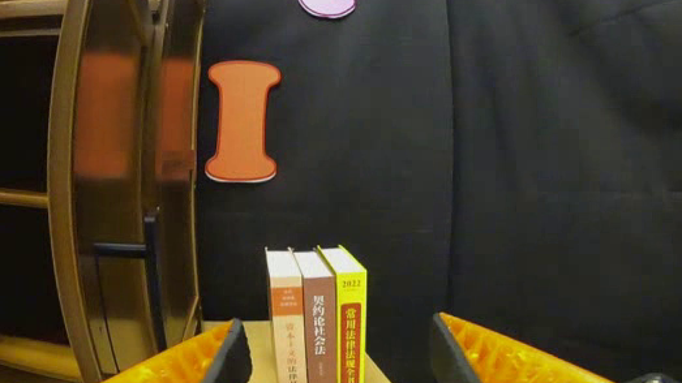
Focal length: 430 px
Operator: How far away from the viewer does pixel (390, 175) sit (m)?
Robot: Estimated at 1.043 m.
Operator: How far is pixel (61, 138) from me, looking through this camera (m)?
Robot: It's 0.142 m away.
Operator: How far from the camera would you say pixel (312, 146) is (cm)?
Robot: I'd estimate 100.4 cm.
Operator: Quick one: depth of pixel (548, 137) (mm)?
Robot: Around 804 mm.
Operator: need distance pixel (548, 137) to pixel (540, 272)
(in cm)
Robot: My estimate is 33.1 cm.
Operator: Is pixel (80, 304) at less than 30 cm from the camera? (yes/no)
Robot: yes
